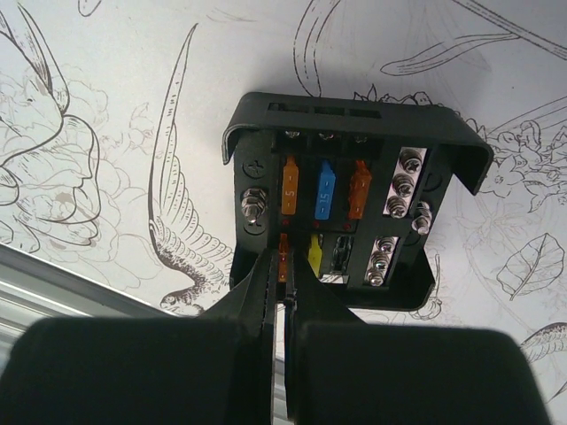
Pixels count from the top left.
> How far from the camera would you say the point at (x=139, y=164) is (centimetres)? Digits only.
15.6
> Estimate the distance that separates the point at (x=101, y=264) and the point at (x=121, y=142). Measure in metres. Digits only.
0.082
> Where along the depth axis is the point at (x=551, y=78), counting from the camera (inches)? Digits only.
5.0
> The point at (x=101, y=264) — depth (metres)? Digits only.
0.196
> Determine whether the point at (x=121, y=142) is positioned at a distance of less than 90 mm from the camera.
no
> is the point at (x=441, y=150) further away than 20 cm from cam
no
